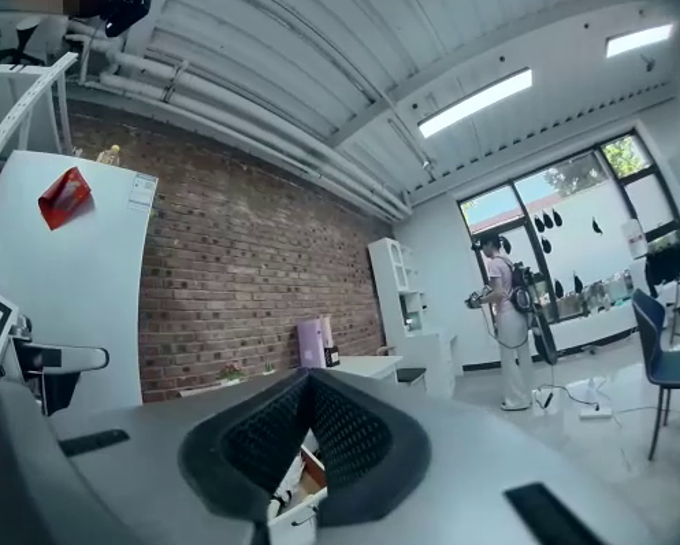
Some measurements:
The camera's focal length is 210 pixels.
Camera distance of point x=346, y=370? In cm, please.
120
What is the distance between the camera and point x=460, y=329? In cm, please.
288
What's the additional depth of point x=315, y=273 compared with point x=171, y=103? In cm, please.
97
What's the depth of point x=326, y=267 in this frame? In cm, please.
198
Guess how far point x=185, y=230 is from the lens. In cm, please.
105
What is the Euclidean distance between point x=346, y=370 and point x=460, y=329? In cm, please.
243
